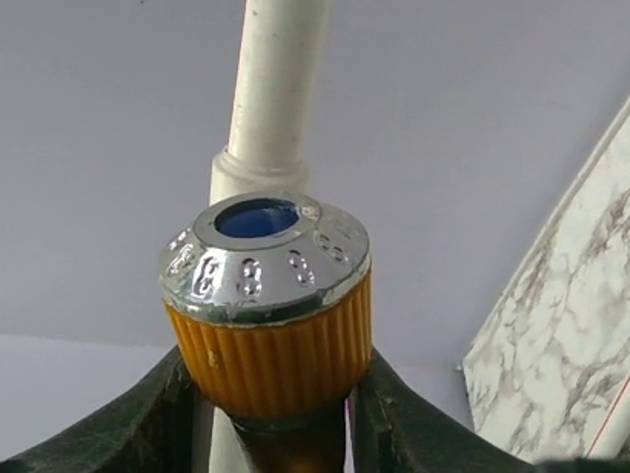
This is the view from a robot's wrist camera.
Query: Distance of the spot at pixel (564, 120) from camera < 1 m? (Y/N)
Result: Y
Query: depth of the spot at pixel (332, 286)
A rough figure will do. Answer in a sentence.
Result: In camera coordinates, the spot at pixel (332, 286) has a depth of 0.10 m.
